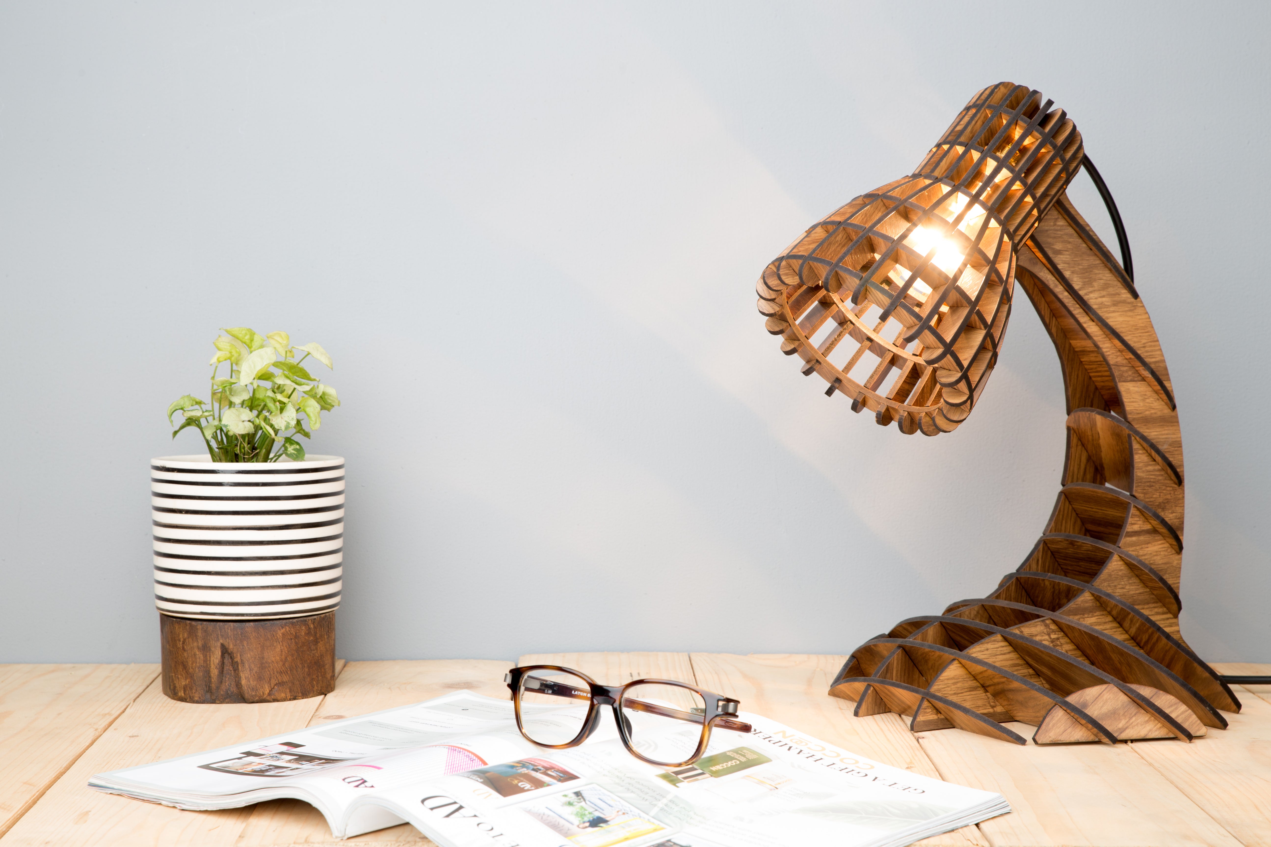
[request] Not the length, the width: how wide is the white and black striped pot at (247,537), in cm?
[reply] Roughly 12.2cm.
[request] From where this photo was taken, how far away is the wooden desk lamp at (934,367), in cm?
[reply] Roughly 67.2cm.
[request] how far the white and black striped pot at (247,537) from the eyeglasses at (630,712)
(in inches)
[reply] Roughly 10.7in.
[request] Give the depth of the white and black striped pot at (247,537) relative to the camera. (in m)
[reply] Roughly 0.766m.
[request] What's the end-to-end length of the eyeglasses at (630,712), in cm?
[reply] Roughly 13.2cm.
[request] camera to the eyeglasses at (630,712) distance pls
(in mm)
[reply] Roughly 703mm.
